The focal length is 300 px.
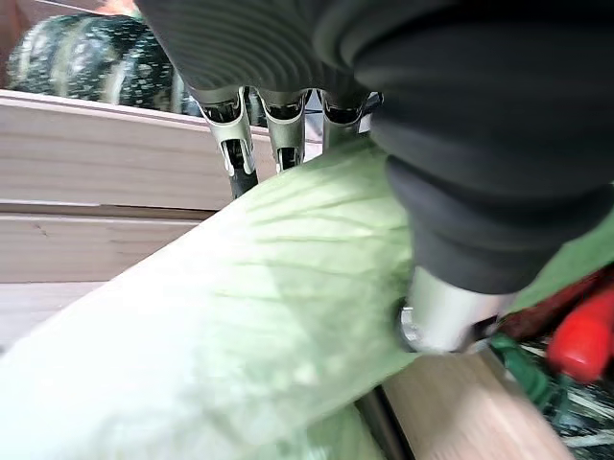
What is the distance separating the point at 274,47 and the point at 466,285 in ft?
0.23

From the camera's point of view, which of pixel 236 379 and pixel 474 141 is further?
pixel 236 379

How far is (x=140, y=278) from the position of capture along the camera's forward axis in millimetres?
100

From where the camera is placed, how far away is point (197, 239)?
103mm

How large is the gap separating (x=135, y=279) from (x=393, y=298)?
8.4cm

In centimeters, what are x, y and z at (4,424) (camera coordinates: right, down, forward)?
(-8.2, 4.6, 7.8)

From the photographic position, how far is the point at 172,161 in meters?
0.23

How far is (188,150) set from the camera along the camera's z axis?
0.761ft

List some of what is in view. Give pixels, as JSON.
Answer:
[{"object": "cabbage leaf", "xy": [239, 326]}, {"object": "dark green squash", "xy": [86, 61]}]

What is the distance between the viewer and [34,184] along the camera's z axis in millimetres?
222

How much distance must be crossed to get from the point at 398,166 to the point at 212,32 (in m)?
0.05

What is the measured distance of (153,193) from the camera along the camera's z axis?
0.25 metres

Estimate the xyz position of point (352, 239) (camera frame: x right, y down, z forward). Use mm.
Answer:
(12, -3, 94)

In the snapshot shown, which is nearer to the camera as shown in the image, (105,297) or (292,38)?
(292,38)

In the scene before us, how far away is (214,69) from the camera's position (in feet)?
0.26

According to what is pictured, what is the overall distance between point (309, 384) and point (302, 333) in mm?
14

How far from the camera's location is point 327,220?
0.10 metres

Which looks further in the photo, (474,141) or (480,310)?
(480,310)
